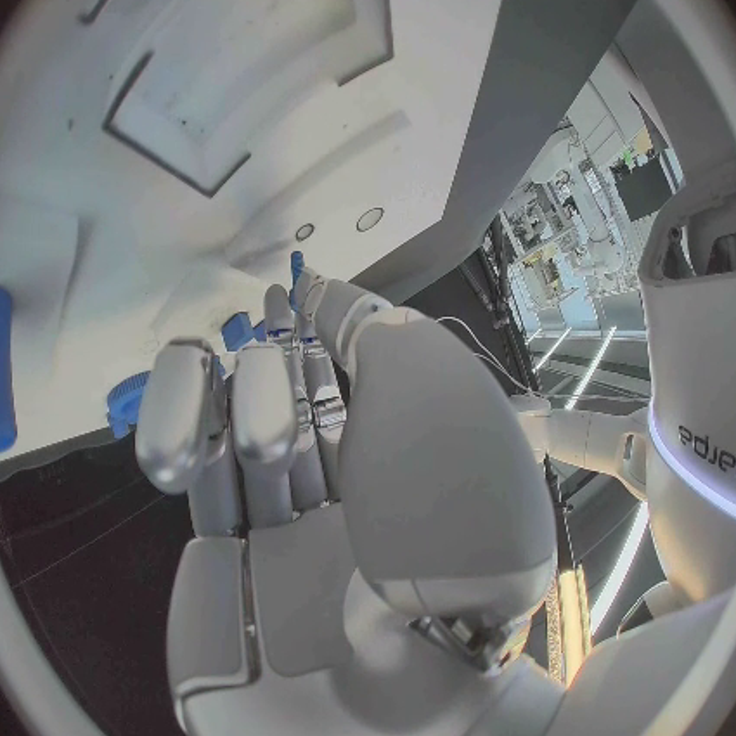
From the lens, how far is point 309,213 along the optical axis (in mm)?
115

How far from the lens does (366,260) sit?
23.6 centimetres

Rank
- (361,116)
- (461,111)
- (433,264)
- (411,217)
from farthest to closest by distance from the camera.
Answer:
(433,264) → (411,217) → (461,111) → (361,116)

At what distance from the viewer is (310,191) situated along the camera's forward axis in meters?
0.101

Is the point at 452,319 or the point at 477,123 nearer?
the point at 477,123

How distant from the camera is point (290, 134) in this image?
2.63 inches

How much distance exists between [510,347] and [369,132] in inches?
28.67

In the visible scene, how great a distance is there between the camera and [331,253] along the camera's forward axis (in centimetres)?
17.3

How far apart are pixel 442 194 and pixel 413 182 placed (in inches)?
2.36

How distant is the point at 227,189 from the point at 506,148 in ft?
0.755

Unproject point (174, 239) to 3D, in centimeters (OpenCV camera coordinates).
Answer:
(-8.5, -4.4, 7.4)

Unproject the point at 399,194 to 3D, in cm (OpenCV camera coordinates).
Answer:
(2.2, -10.0, 14.9)

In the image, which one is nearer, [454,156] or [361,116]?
[361,116]

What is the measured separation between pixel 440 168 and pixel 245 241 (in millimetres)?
143

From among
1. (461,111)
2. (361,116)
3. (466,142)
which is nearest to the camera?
(361,116)

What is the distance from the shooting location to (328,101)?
0.205 ft

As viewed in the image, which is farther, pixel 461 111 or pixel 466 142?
pixel 466 142

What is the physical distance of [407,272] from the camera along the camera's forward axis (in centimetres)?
39.7

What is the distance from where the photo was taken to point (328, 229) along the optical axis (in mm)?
138

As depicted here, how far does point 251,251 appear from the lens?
11.5 centimetres

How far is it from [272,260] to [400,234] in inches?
5.43

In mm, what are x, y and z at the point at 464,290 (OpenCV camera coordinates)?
(306, -196, 681)

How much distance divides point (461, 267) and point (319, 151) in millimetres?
692
